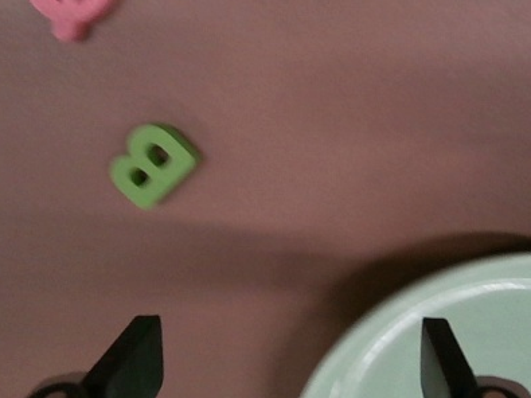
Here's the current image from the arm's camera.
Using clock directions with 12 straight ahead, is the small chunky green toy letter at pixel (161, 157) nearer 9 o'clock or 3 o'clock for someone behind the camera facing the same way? 9 o'clock
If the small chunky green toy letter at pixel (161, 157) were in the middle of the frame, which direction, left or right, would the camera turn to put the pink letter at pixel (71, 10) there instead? left
